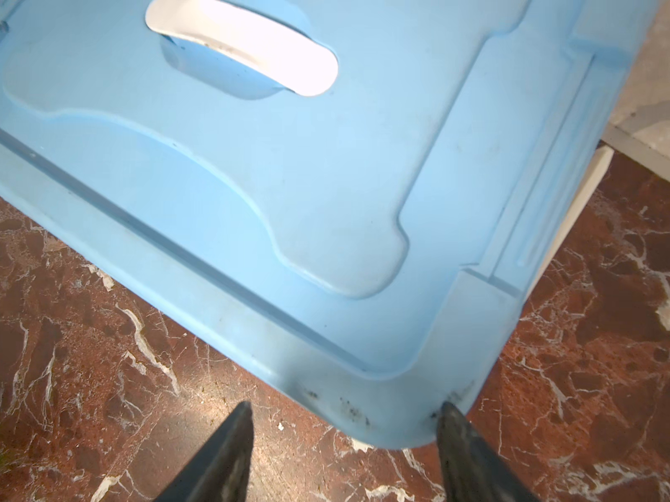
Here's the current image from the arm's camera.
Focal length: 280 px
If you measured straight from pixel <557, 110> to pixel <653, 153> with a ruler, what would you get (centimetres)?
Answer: 30.4 cm
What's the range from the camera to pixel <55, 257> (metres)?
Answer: 0.364 m
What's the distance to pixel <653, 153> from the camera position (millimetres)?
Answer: 288 mm
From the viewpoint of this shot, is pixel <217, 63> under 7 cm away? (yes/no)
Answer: no
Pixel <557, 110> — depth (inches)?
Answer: 4.3 in
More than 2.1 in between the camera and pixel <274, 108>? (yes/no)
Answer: yes
